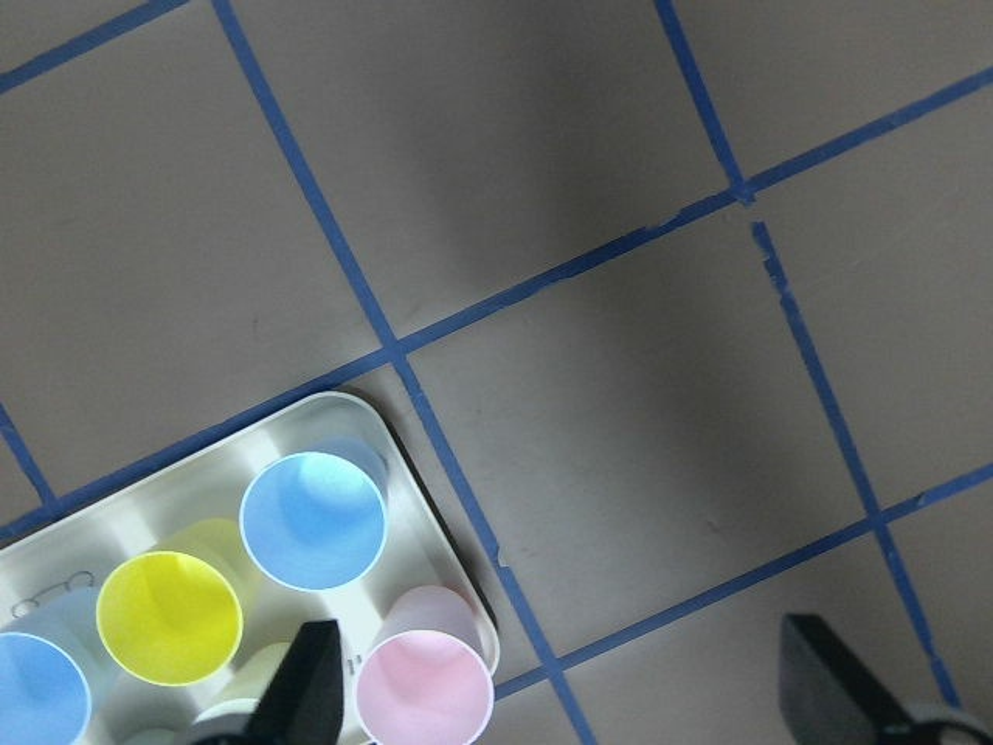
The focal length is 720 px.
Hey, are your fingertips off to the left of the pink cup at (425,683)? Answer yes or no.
no

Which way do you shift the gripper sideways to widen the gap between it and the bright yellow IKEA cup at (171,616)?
right

